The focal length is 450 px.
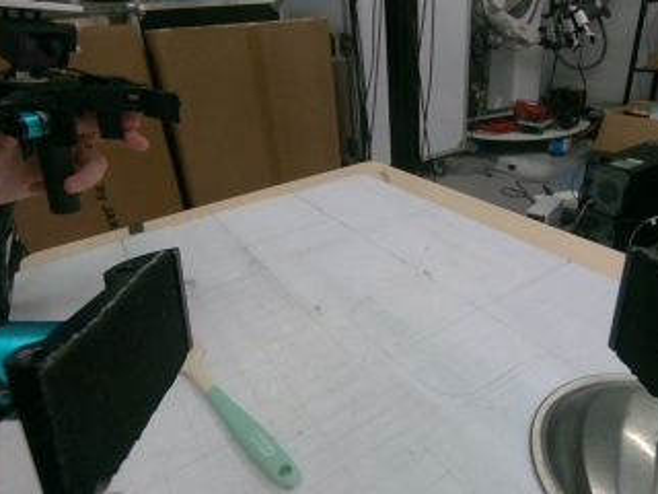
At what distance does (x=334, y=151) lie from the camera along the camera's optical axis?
2225 mm

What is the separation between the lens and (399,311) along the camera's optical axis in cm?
40.1

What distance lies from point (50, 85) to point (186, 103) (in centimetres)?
160.6

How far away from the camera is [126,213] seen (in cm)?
186.1

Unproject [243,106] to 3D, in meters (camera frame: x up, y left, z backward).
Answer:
(0.603, 0.362, -1.929)

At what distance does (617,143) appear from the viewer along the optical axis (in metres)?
2.416

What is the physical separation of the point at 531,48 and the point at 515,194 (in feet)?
4.359

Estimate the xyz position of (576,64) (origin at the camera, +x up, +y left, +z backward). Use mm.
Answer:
(1302, -1772, -3088)

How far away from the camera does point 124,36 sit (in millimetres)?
1699

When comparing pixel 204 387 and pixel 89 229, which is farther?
pixel 89 229

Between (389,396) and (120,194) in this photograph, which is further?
(120,194)

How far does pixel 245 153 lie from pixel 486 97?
2.031 metres

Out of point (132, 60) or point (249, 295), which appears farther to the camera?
point (132, 60)

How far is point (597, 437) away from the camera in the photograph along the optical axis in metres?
0.259

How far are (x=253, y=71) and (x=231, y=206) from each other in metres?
1.389

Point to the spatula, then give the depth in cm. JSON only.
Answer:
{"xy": [239, 427], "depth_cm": 30.6}

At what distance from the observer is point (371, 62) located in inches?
61.03

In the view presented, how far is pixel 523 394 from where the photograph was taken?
300 millimetres
